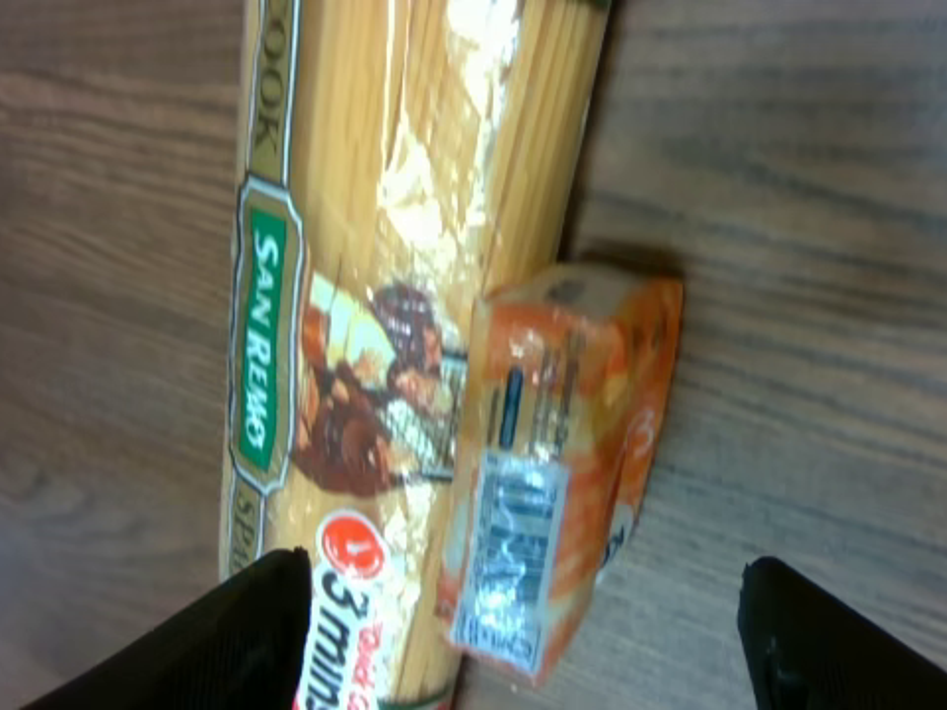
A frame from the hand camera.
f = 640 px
How far do I need to slide sideways to line up with the barcode at column 504, row 614? Roughly is fine. Say it as you would aloud.
left four millimetres
Approach-axis distance from fingertips to the barcode at column 504, row 614, please. Roughly is fine. Say it as you would aloud.
fifteen millimetres
